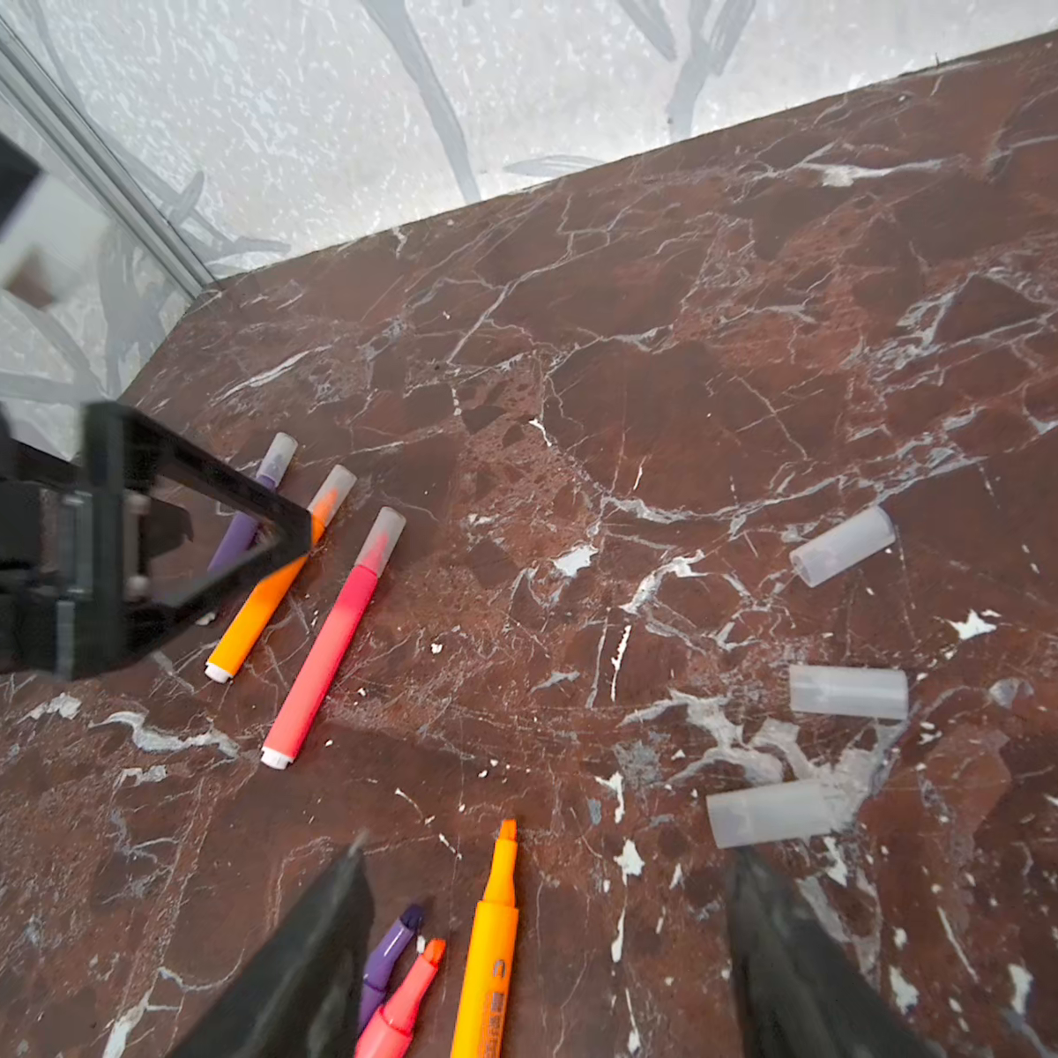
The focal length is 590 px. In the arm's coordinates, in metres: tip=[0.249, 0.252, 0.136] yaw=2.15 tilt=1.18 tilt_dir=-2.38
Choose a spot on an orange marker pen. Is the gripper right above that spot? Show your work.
Orange marker pen: pixel (480, 1023)
Where the gripper would land: (700, 961)
Offset right in the picture ≈ -0.068 m
Offset up in the picture ≈ -0.015 m
Picture right, in the arm's axes = (cos(yaw), sin(yaw)) = (cos(2.15), sin(2.15)) = (-0.547, 0.837)
Picture up, in the arm's axes = (-sin(yaw), cos(yaw)) = (-0.837, -0.547)
Move = offset right × picture right + offset up × picture up = -0.068 × (-0.547, 0.837) + (-0.015) × (-0.837, -0.547) = (0.050, -0.049) m
New position = tip + move = (0.249, 0.252) + (0.050, -0.049) = (0.299, 0.203) m
Length of the move = √(0.050² + (-0.049)²) = 0.070 m
Lined up (within 0.02 m)? 0.070 ≥ 0.02, so no
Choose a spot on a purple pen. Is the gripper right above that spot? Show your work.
Purple pen: pixel (380, 964)
Where the gripper would land: (700, 961)
Offset right in the picture ≈ -0.013 m
Offset up in the picture ≈ -0.013 m
Picture right, in the arm's axes = (cos(yaw), sin(yaw)) = (cos(2.15), sin(2.15)) = (-0.547, 0.837)
Picture up, in the arm's axes = (-sin(yaw), cos(yaw)) = (-0.837, -0.547)
Move = offset right × picture right + offset up × picture up = -0.013 × (-0.547, 0.837) + (-0.013) × (-0.837, -0.547) = (0.018, -0.004) m
New position = tip + move = (0.249, 0.252) + (0.018, -0.004) = (0.267, 0.248) m
Length of the move = √(0.018² + (-0.004)²) = 0.018 m
Lined up (within 0.02 m)? 0.018 < 0.02, so yes
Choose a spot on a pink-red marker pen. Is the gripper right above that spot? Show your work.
Pink-red marker pen: pixel (286, 736)
Where the gripper would land: (700, 961)
Offset right in the picture ≈ -0.176 m
Offset up in the picture ≈ 0.084 m
Picture right, in the arm's axes = (cos(yaw), sin(yaw)) = (cos(2.15), sin(2.15)) = (-0.547, 0.837)
Picture up, in the arm's axes = (-sin(yaw), cos(yaw)) = (-0.837, -0.547)
Move = offset right × picture right + offset up × picture up = -0.176 × (-0.547, 0.837) + 0.084 × (-0.837, -0.547) = (0.026, -0.193) m
New position = tip + move = (0.249, 0.252) + (0.026, -0.193) = (0.275, 0.059) m
Length of the move = √(0.026² + (-0.193)²) = 0.195 m
Lined up (within 0.02 m)? 0.195 ≥ 0.02, so no
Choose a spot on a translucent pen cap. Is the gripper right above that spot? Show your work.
Translucent pen cap: pixel (386, 531)
Where the gripper would land: (700, 961)
Offset right in the picture ≈ -0.141 m
Offset up in the picture ≈ 0.188 m
Picture right, in the arm's axes = (cos(yaw), sin(yaw)) = (cos(2.15), sin(2.15)) = (-0.547, 0.837)
Picture up, in the arm's axes = (-sin(yaw), cos(yaw)) = (-0.837, -0.547)
Move = offset right × picture right + offset up × picture up = -0.141 × (-0.547, 0.837) + 0.188 × (-0.837, -0.547) = (-0.080, -0.221) m
New position = tip + move = (0.249, 0.252) + (-0.080, -0.221) = (0.169, 0.031) m
Length of the move = √((-0.080)² + (-0.221)²) = 0.235 m
Lined up (within 0.02 m)? 0.235 ≥ 0.02, so no
